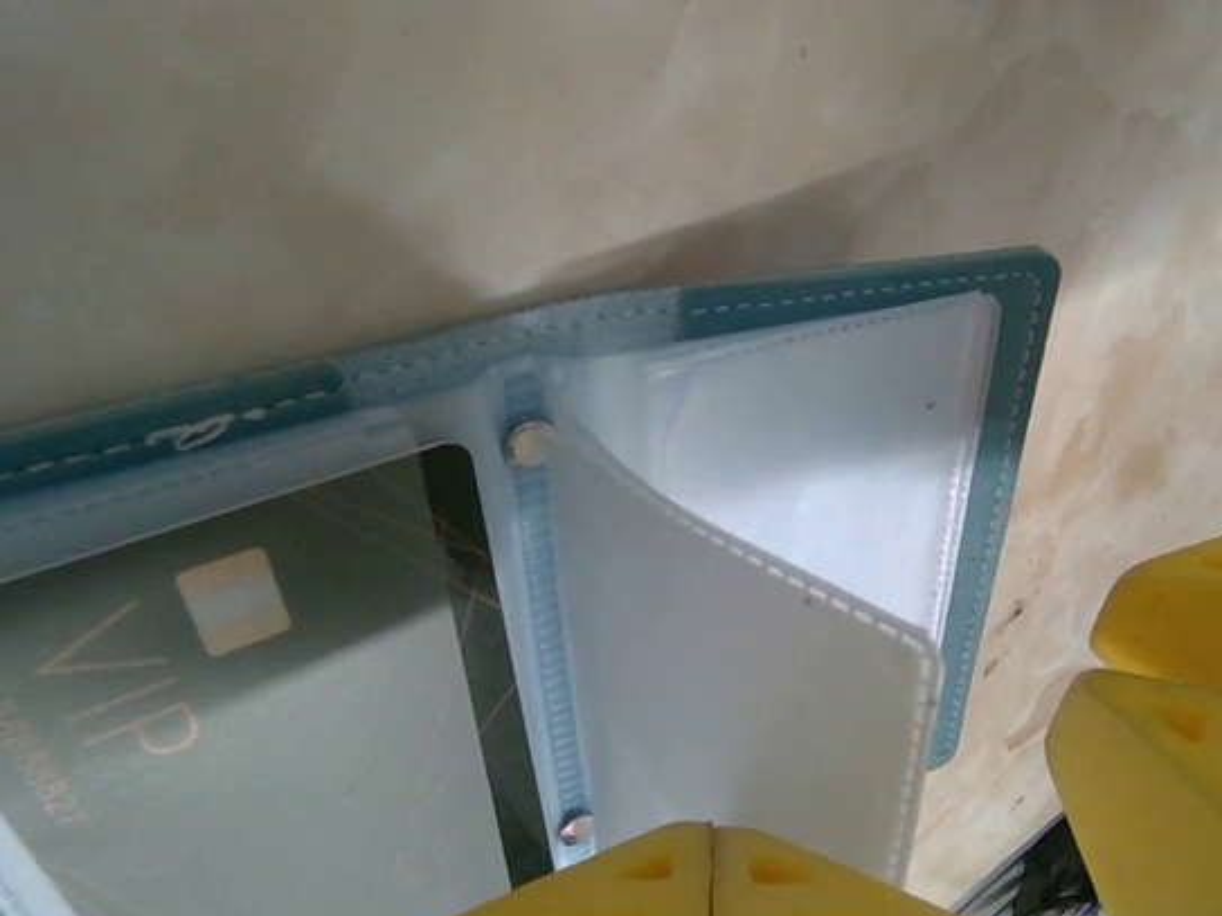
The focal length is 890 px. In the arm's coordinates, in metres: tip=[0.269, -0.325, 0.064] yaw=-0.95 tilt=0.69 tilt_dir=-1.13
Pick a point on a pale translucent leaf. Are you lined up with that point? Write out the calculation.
Pale translucent leaf: at (721, 678)
Where the gripper would land if it went straight down: (518, 666)
Error right in the image ≈ 0.009 m
Error up in the image ≈ 0.017 m
Image right, in the arm's axes = (cos(yaw), sin(yaw)) = (cos(-0.95), sin(-0.95)) = (0.582, -0.813)
Image up, in the arm's axes = (-sin(yaw), cos(yaw)) = (0.813, 0.582)
Move = error right × image right + error up × image up = 0.009 × (0.582, -0.813) + 0.017 × (0.813, 0.582) = (0.019, 0.003) m
New position = tip + move = (0.269, -0.325) + (0.019, 0.003) = (0.288, -0.322) m
Length of the move = √(0.019² + 0.003²) = 0.019 m
Lined up (within 0.02 m)? 0.019 < 0.02, so yes
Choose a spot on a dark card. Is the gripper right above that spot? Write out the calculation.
Dark card: at (250, 678)
Where the gripper would land if it went straight down: (518, 666)
Error right in the image ≈ -0.031 m
Error up in the image ≈ 0.015 m
Image right, in the arm's axes = (cos(yaw), sin(yaw)) = (cos(-0.95), sin(-0.95)) = (0.582, -0.813)
Image up, in the arm's axes = (-sin(yaw), cos(yaw)) = (0.813, 0.582)
Move = error right × image right + error up × image up = -0.031 × (0.582, -0.813) + 0.015 × (0.813, 0.582) = (-0.006, 0.034) m
New position = tip + move = (0.269, -0.325) + (-0.006, 0.034) = (0.263, -0.291) m
Length of the move = √((-0.006)² + 0.034²) = 0.035 m
Lined up (within 0.02 m)? 0.035 ≥ 0.02, so no
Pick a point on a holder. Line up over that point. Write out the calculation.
Holder: at (856, 304)
Where the gripper would land if it went straight down: (518, 666)
Error right in the image ≈ 0.060 m
Error up in the image ≈ 0.039 m
Image right, in the arm's axes = (cos(yaw), sin(yaw)) = (cos(-0.95), sin(-0.95)) = (0.582, -0.813)
Image up, in the arm's axes = (-sin(yaw), cos(yaw)) = (0.813, 0.582)
Move = error right × image right + error up × image up = 0.060 × (0.582, -0.813) + 0.039 × (0.813, 0.582) = (0.067, -0.026) m
New position = tip + move = (0.269, -0.325) + (0.067, -0.026) = (0.336, -0.351) m
Length of the move = √(0.067² + (-0.026)²) = 0.072 m
Lined up to begin with (within 0.02 m)? 0.072 ≥ 0.02, so no
